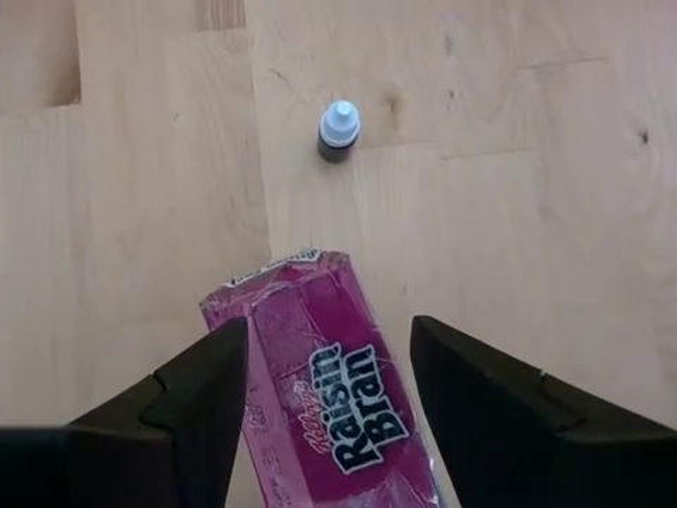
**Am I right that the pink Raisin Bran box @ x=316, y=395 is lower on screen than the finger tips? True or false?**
True

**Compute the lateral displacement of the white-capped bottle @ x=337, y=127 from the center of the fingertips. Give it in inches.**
0.5 in right

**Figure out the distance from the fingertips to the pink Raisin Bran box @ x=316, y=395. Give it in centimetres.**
Approximately 1.8 cm

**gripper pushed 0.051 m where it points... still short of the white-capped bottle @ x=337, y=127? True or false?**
True

